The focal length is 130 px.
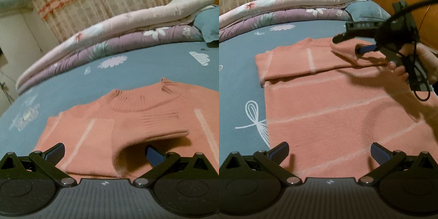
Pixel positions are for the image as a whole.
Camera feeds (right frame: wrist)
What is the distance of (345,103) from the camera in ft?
0.751

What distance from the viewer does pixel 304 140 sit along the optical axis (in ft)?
0.574

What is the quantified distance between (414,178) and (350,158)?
12.0cm

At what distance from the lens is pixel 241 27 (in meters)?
0.514

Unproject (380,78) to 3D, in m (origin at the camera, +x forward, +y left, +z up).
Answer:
(0.294, -0.131, 0.080)

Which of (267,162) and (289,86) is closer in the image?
(267,162)

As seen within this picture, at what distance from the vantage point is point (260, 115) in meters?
0.200

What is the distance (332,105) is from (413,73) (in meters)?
0.168

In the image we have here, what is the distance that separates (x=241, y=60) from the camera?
0.322 m

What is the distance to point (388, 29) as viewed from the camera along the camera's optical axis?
16.8cm

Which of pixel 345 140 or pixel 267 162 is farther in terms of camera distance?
pixel 345 140

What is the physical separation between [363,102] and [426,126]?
0.159 meters

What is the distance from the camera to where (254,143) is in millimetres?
167

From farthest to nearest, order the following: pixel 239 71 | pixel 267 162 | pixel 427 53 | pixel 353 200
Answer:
pixel 239 71
pixel 427 53
pixel 267 162
pixel 353 200

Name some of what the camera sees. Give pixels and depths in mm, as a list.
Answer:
- blue flower-print bedsheet (230,84): 248 mm
- salmon-pink sweater (331,109): 216 mm

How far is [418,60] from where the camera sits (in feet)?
0.569

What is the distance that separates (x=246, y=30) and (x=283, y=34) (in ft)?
1.195

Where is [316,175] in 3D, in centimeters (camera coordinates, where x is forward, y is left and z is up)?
(14.6, 1.6, -8.5)
